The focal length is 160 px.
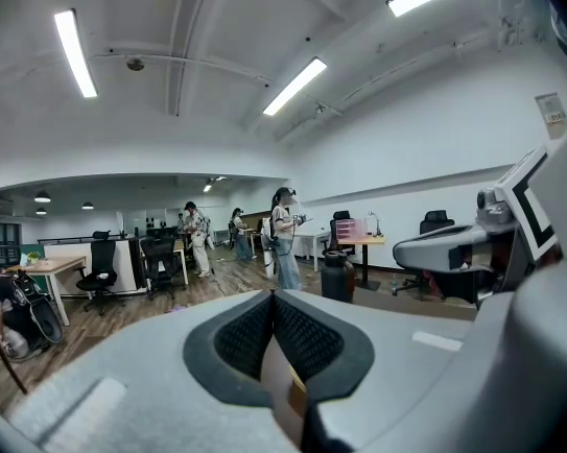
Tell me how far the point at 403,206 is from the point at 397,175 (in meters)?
0.486

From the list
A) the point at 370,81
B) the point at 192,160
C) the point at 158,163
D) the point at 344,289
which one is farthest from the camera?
the point at 192,160

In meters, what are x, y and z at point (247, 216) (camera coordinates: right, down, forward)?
(-1.466, -0.405, 6.365)

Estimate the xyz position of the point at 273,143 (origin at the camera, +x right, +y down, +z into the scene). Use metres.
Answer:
(-0.238, -2.060, 3.582)

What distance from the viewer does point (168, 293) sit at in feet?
7.149

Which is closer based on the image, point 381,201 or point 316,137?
point 381,201

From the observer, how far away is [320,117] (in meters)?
2.768

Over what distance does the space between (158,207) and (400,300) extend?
6071 millimetres

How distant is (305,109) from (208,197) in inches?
172.41

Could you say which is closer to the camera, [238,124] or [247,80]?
[247,80]

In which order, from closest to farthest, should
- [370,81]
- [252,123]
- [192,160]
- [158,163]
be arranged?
[370,81], [158,163], [192,160], [252,123]

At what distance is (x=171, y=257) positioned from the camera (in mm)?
2165

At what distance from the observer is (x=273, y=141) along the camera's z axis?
3581 millimetres

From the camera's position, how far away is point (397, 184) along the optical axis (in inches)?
84.98

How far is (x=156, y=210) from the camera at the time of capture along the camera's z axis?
4.288 meters

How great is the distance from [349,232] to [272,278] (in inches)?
65.04

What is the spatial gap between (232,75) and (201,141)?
54.46 inches

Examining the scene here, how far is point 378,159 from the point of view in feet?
7.533

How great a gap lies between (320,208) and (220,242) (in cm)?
389.2

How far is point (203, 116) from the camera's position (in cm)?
255.6

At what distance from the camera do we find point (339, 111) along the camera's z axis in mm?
2549

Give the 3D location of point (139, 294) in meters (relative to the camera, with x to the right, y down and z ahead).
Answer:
(-2.415, 1.228, 1.965)

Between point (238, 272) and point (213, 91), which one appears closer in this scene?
point (213, 91)
